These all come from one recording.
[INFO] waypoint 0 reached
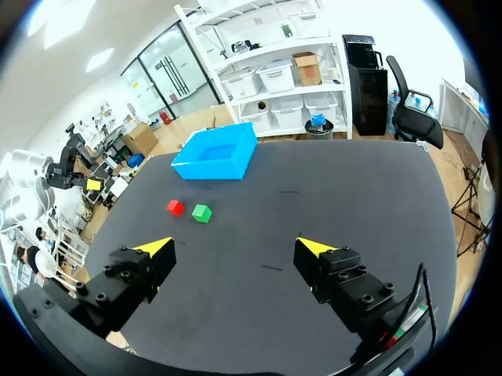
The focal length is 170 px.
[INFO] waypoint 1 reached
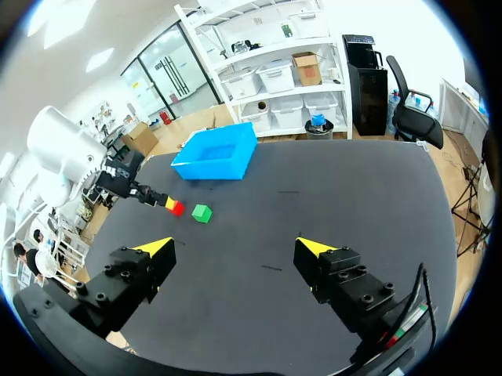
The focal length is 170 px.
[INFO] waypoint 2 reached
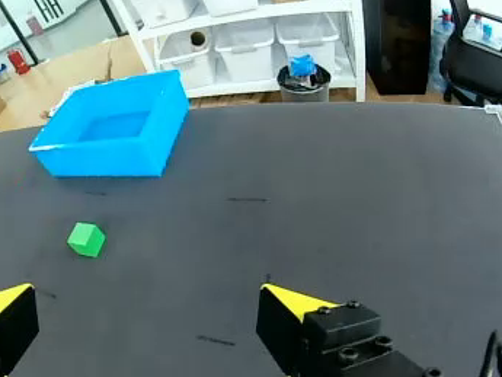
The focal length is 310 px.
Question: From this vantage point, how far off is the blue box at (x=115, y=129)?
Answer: 49.4 cm.

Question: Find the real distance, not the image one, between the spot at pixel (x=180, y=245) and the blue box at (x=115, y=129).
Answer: 28.6 cm.

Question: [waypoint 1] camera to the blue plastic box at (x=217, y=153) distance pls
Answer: 54.2 cm.

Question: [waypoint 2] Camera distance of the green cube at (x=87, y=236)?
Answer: 31.6 cm.

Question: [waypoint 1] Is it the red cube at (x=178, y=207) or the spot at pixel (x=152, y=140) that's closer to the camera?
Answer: The red cube at (x=178, y=207).

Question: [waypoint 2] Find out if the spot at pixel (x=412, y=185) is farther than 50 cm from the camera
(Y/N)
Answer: N.

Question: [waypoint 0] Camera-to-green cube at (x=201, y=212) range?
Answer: 35.4 cm.

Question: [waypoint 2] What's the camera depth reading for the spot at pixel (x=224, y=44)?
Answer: 147.0 cm.

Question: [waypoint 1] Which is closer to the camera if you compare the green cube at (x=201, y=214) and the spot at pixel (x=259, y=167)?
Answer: The green cube at (x=201, y=214).

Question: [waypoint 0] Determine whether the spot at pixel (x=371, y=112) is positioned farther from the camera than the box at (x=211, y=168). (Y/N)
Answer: Y.

